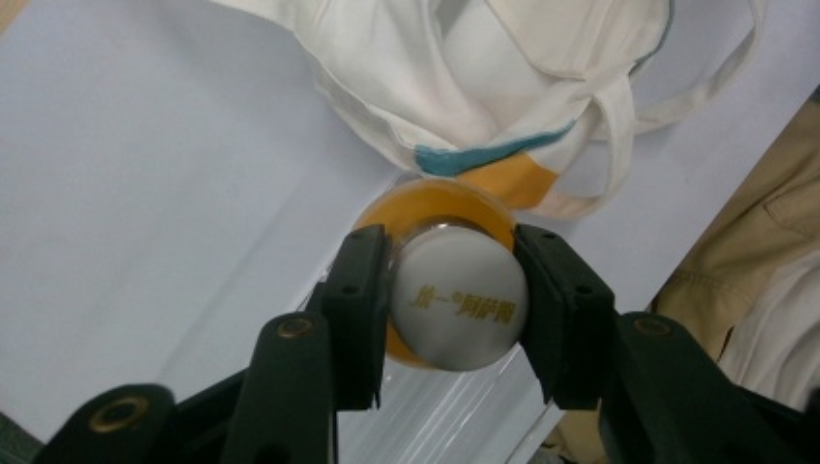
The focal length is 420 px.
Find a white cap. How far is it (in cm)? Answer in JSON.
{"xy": [459, 300], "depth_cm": 8.8}
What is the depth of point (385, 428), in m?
0.318
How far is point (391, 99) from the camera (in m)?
0.257
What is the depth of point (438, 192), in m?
0.123
